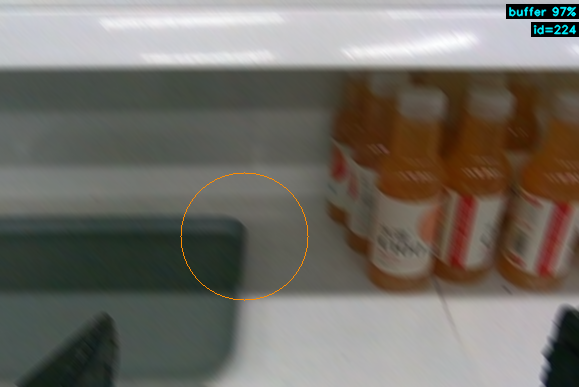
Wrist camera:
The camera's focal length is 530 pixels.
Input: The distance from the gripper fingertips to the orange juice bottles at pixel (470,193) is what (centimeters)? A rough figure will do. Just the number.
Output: 43
